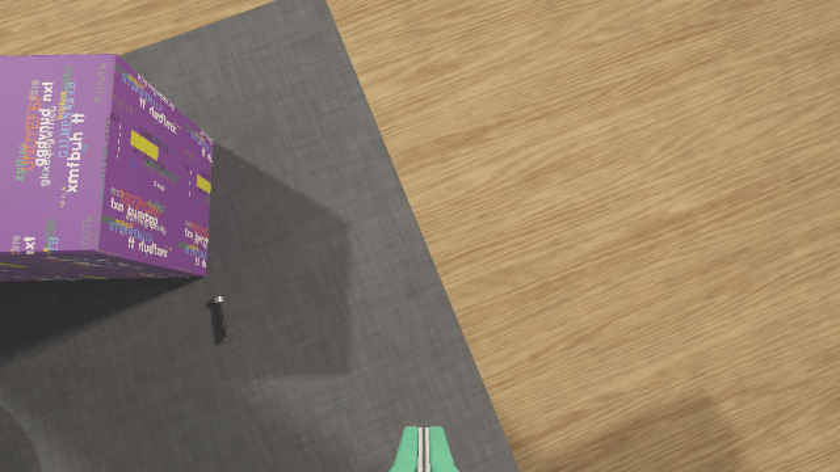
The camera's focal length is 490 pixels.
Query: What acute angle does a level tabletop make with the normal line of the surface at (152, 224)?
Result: 0°
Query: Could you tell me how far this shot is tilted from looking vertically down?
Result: 10°
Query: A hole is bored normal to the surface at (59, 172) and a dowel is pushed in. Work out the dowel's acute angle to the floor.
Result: 90°
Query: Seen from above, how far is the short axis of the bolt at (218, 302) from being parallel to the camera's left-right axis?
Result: 15°
